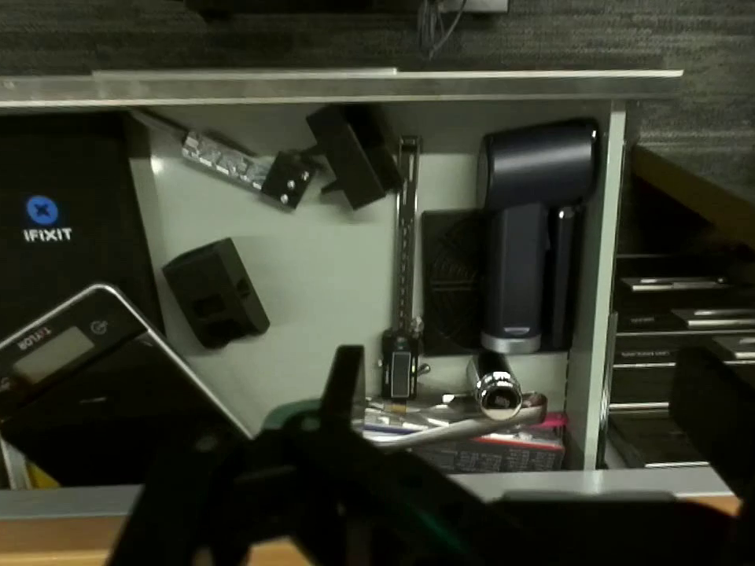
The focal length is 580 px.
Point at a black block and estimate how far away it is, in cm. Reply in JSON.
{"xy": [215, 292], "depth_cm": 43.2}
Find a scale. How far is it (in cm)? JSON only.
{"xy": [102, 376], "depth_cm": 45.5}
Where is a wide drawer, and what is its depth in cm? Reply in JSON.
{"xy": [378, 88], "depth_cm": 37.2}
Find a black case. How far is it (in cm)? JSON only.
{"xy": [44, 259], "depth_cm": 43.5}
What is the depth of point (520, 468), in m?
0.49
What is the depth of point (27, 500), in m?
0.42
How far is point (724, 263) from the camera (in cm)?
108.6
